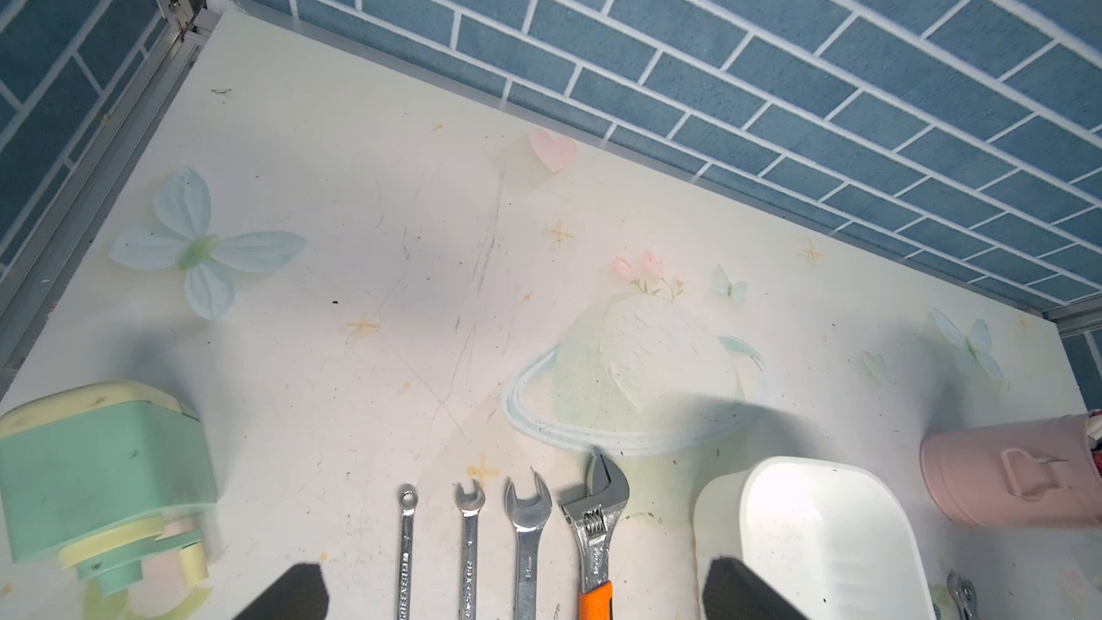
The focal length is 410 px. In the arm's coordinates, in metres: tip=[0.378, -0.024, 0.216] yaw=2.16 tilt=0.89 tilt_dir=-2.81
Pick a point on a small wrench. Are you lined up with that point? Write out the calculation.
Small wrench: pixel (407, 497)
Going straight down, the gripper lands at: (421, 526)
Error right in the image ≈ -0.011 m
Error up in the image ≈ 0.017 m
Image right, in the arm's axes = (cos(yaw), sin(yaw)) = (cos(2.16), sin(2.16)) = (-0.556, 0.831)
Image up, in the arm's axes = (-sin(yaw), cos(yaw)) = (-0.831, -0.556)
Move = error right * image right + error up * image up = -0.011 * (-0.556, 0.831) + 0.017 * (-0.831, -0.556) = (-0.008, -0.019) m
Target = tip + move = (0.378, -0.024) + (-0.008, -0.019) = (0.370, -0.043) m
Length of the move = sqrt((-0.008)^2 + (-0.019)^2) = 0.021 m
Lined up (within 0.02 m)? 0.021 >= 0.02, so no
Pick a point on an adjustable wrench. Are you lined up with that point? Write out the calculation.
Adjustable wrench: pixel (593, 514)
Going straight down, the gripper lands at: (421, 526)
Error right in the image ≈ 0.123 m
Error up in the image ≈ 0.006 m
Image right, in the arm's axes = (cos(yaw), sin(yaw)) = (cos(2.16), sin(2.16)) = (-0.556, 0.831)
Image up, in the arm's axes = (-sin(yaw), cos(yaw)) = (-0.831, -0.556)
Move = error right * image right + error up * image up = 0.123 * (-0.556, 0.831) + 0.006 * (-0.831, -0.556) = (-0.073, 0.099) m
Target = tip + move = (0.378, -0.024) + (-0.073, 0.099) = (0.305, 0.075) m
Length of the move = sqrt((-0.073)^2 + 0.099^2) = 0.123 m
Lined up (within 0.02 m)? 0.123 >= 0.02, so no
